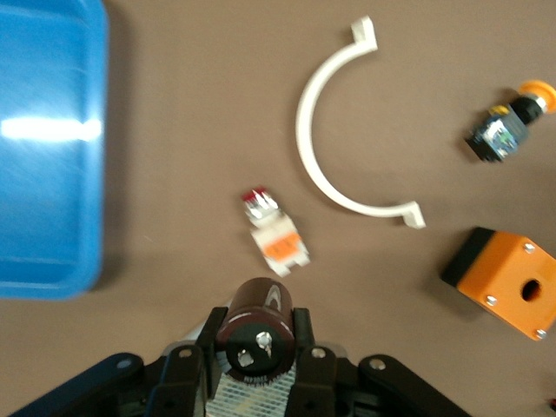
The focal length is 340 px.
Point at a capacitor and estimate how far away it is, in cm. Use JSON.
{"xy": [255, 340], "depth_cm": 12.9}
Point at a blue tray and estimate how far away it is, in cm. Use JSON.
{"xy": [53, 39], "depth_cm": 28.5}
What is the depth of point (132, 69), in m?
0.297
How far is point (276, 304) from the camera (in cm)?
14.1
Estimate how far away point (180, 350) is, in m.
0.119
